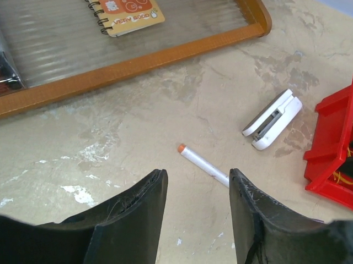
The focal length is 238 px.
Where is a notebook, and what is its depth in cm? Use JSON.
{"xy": [129, 13], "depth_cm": 30.9}
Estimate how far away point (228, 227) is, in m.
0.311
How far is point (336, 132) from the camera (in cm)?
33.3
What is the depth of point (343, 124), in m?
0.325
